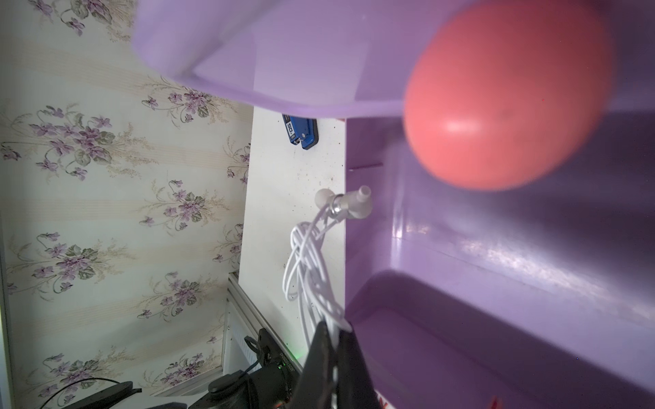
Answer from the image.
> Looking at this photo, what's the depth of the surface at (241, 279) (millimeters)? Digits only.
576
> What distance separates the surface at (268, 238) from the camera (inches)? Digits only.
18.5
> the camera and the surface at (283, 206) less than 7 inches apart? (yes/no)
No
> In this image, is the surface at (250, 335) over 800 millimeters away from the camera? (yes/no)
No
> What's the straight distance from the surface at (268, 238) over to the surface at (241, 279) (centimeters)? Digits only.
18.0
